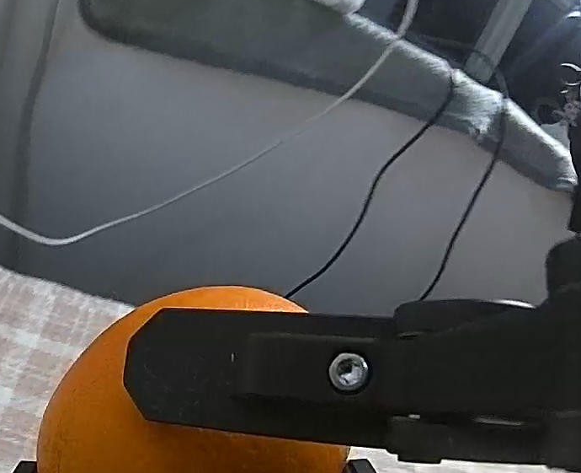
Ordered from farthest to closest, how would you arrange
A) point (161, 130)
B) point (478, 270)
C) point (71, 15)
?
point (478, 270) > point (161, 130) > point (71, 15)

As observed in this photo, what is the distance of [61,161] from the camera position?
1.309ft

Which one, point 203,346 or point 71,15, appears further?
point 71,15

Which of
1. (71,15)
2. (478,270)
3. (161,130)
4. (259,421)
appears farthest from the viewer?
(478,270)

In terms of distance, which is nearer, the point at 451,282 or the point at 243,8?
the point at 243,8

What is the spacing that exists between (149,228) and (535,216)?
0.341 metres

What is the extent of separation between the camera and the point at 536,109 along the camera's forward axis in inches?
18.78

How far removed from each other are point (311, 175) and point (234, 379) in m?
0.348

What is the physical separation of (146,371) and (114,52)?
0.340 m

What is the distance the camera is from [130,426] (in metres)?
0.082

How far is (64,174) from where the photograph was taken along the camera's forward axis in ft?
1.327

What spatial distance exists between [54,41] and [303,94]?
0.192 m

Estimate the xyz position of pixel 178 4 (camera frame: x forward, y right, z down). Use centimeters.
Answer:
(34.3, -7.3, -17.0)

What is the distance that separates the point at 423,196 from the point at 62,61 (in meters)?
0.305

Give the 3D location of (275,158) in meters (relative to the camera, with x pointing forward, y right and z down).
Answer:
(0.404, -0.010, -0.061)

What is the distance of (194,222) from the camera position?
0.428 meters

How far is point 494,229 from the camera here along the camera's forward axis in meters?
0.440

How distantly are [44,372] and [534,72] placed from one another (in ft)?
1.681

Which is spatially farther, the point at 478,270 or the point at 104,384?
the point at 478,270

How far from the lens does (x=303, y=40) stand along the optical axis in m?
0.361

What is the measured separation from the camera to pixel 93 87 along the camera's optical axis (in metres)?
0.372

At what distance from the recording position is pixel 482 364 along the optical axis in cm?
5.0

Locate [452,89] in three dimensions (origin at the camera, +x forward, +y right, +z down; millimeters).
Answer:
(383, 129, -117)
